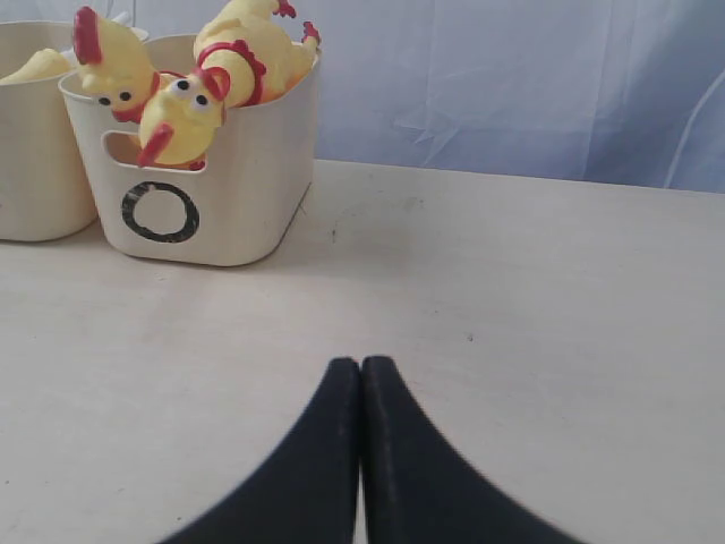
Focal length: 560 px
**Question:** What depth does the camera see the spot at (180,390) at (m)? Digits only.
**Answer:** 0.362

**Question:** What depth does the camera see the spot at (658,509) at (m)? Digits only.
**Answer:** 0.305

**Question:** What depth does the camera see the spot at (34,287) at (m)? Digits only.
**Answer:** 0.448

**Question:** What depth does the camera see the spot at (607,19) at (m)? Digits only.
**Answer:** 0.668

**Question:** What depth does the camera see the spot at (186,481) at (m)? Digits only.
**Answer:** 0.308

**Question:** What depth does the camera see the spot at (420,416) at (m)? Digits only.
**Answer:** 0.091

